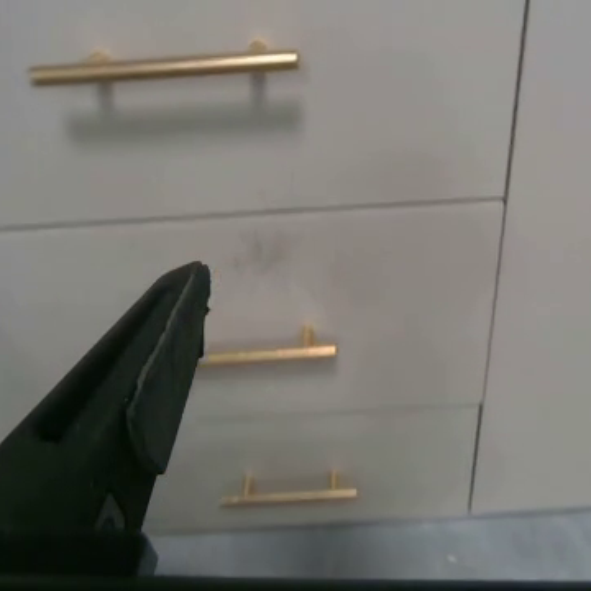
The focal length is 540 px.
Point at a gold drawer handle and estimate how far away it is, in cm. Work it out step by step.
Position in the image: (100, 71)
Edges: (28, 71), (297, 55)
Span in pixels = √((297 - 28)² + (71 - 55)²) = 269 px
Actual span ≈ 15.0 cm
Depth = focal length × actual span / span in pixels = 540 × 15.0 / 269 = 30.1 cm
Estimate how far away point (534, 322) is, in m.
0.500
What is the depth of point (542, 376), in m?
0.561
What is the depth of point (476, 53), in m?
0.331
